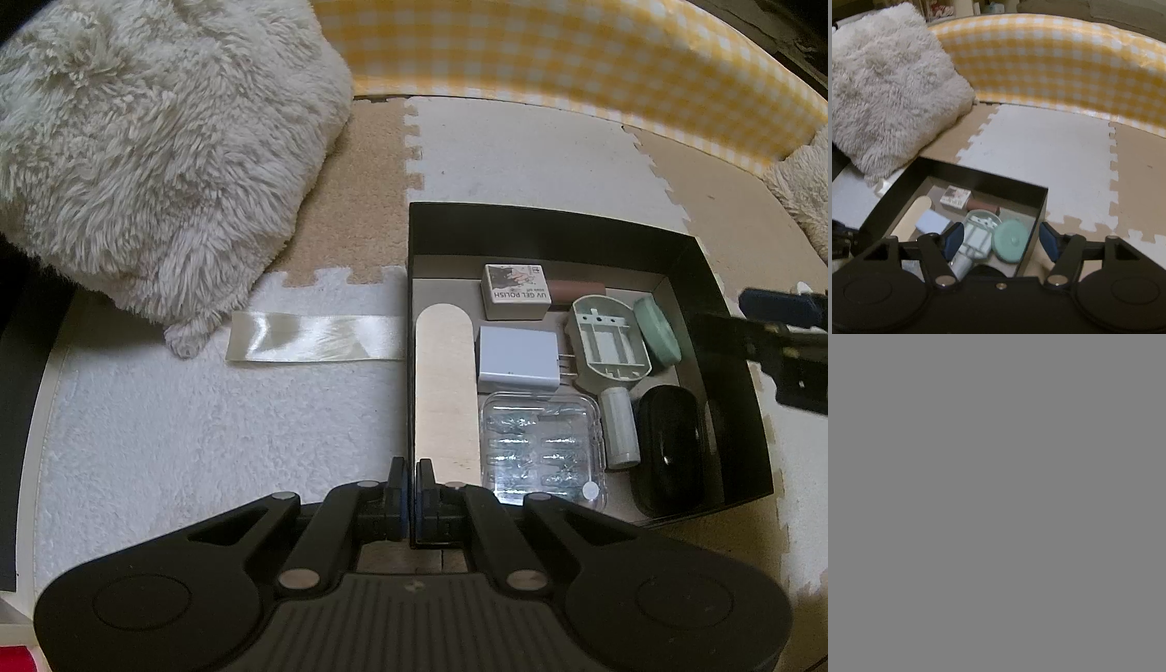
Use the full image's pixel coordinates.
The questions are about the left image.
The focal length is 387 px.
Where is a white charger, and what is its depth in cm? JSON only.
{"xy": [518, 359], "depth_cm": 20.7}
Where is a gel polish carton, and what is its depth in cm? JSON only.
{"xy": [515, 298], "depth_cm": 22.6}
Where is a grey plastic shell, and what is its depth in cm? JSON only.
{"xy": [608, 339], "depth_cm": 22.2}
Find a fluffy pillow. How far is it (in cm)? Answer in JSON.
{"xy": [145, 155], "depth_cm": 13.8}
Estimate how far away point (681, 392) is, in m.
0.198
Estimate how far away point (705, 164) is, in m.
0.365
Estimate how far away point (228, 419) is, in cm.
21.5
